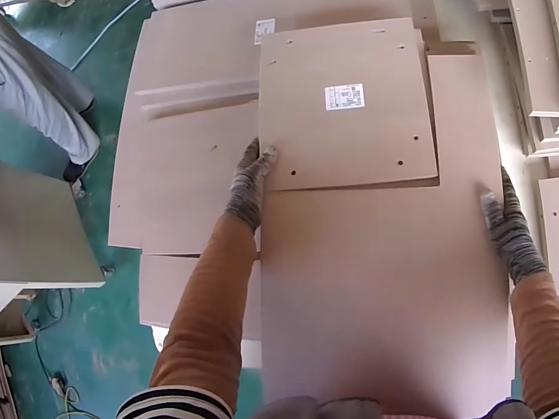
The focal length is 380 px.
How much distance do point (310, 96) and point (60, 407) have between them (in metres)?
2.336

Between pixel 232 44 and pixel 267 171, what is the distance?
0.334 m

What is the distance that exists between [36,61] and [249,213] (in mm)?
1386

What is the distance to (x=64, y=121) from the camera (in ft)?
4.707

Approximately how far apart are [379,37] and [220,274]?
0.444 m

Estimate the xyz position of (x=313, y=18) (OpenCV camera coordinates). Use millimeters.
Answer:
(60, -391, 706)

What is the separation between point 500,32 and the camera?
58.3 centimetres

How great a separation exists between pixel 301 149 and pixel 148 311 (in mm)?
456

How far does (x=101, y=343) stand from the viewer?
5.524ft

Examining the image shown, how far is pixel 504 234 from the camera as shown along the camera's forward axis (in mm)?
445

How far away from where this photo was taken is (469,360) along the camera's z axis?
463 mm

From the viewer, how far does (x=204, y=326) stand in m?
0.399

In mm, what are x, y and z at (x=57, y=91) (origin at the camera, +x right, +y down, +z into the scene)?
(-1004, -468, 1409)

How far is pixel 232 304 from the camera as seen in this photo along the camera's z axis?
447 millimetres

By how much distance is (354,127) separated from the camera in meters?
0.556

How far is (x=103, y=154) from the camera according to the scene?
183.8cm

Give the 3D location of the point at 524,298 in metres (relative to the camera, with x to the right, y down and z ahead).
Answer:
(0.303, 0.125, 0.400)
